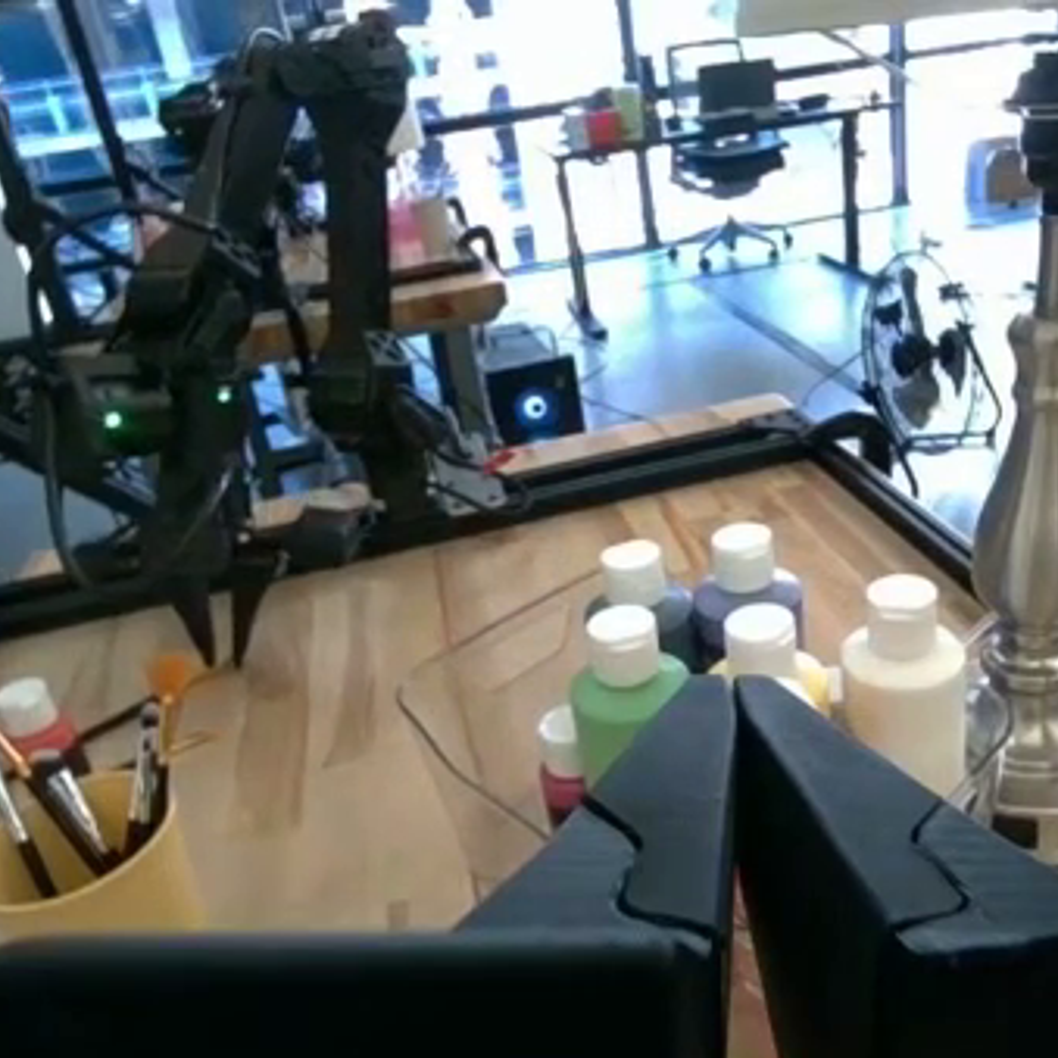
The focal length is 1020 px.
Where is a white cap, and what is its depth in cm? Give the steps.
Pixel: (619, 625)
Opposite edges: (624, 607), (624, 685)
Span in the image = 685 - 607 = 78 px
Real span ~ 3.0 cm
Distance from the camera = focal length * real span / span in the image = 1020 * 3.0 / 78 = 39.2 cm
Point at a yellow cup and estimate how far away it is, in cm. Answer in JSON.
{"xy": [142, 900], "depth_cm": 40.9}
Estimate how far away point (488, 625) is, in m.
0.743
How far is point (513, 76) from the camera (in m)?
3.457
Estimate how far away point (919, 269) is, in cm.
261.3
